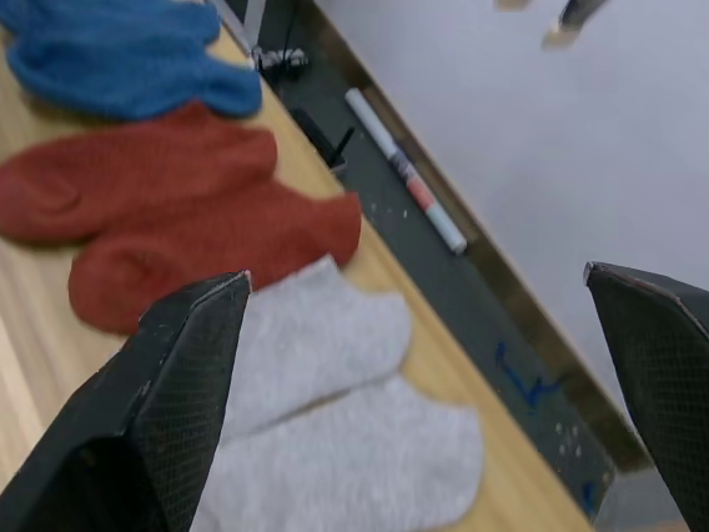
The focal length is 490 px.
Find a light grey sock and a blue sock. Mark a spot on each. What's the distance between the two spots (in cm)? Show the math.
Light grey sock: pixel (318, 337), depth ≈ 29.3 cm
Blue sock: pixel (135, 76), depth ≈ 35.8 cm
Offset across the image ≈ 23.2 cm
Depth offset = 35.8 - 29.3 = 6.5 cm
Total distance = √(offset across the image² + depth offset²) = √(23.2² + 6.5²) = 24.1 cm
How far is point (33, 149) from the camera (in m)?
0.289
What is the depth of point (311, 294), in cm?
30.8
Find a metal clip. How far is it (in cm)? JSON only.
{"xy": [509, 0], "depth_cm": 24.8}
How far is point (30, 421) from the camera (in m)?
0.221
